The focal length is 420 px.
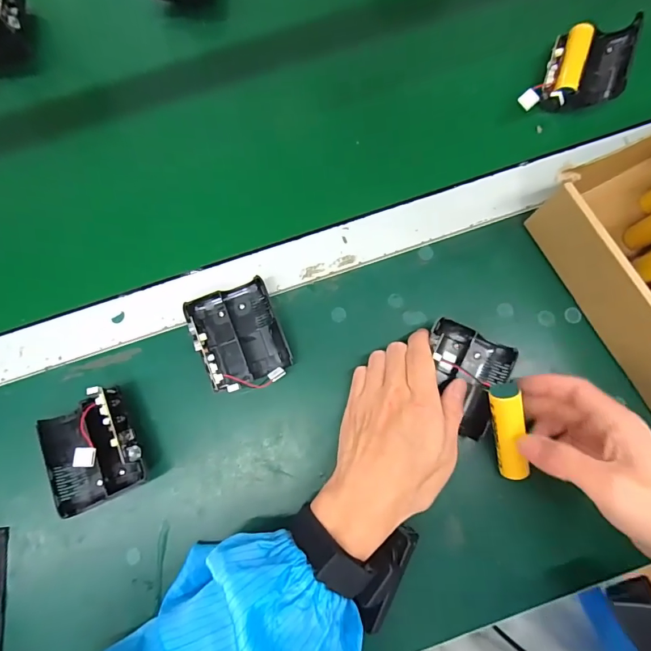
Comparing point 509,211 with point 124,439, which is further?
point 509,211

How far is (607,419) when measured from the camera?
0.270 meters

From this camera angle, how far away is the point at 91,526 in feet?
1.082

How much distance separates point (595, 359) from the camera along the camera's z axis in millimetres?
355

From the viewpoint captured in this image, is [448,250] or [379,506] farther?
[448,250]

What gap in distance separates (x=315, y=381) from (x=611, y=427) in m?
0.211

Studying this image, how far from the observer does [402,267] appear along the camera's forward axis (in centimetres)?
36.9

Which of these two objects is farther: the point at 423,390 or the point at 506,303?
the point at 506,303

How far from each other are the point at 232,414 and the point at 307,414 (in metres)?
0.063

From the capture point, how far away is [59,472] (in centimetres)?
32.1

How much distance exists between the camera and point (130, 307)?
365 mm

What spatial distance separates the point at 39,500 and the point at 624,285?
0.478 meters

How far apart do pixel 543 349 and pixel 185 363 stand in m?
0.308

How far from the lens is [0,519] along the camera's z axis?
333mm

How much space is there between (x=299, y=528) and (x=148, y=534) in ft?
0.435

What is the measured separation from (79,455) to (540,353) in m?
0.369

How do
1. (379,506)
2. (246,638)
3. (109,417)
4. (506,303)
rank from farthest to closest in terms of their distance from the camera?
(506,303), (109,417), (379,506), (246,638)

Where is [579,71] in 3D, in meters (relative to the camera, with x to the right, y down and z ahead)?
(0.230, -0.230, 0.377)

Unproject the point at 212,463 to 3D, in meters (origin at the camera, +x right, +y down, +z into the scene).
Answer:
(-0.093, 0.114, 0.343)

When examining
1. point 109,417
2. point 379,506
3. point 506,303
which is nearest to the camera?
point 379,506

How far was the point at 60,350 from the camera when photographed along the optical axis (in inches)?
14.21

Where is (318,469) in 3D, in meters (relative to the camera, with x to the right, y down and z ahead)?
(-0.005, 0.117, 0.339)

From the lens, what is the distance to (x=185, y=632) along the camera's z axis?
255 millimetres
